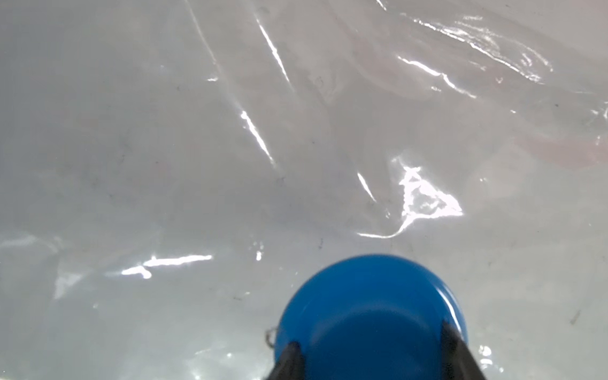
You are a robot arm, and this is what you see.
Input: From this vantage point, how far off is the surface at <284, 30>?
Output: about 17.5 cm
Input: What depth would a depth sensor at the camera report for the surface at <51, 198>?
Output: about 18.0 cm
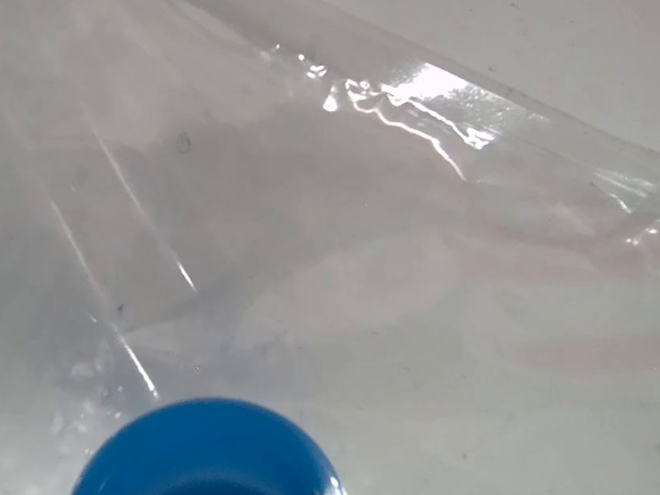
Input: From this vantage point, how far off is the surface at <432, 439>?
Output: about 16.7 cm
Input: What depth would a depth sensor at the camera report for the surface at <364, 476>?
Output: about 16.0 cm
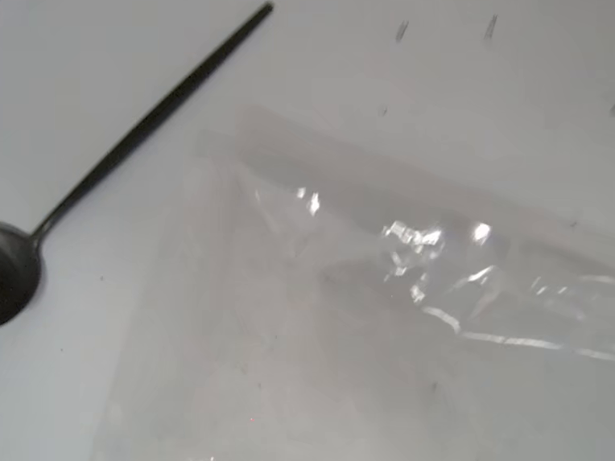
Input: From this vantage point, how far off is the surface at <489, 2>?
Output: about 27.3 cm
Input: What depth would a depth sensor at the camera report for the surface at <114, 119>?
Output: about 26.7 cm
